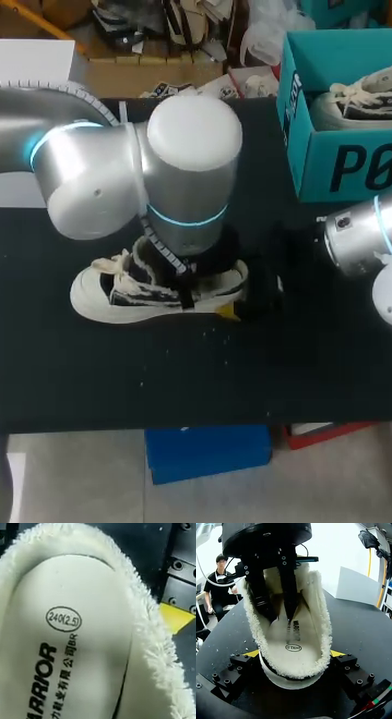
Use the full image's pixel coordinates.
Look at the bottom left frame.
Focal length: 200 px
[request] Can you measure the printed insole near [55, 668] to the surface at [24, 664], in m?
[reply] 0.015
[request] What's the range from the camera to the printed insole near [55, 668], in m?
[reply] 0.089
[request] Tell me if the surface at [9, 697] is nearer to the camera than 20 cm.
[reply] Yep
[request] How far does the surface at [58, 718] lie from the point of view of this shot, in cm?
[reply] 8.5
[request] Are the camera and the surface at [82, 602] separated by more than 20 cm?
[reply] Nope
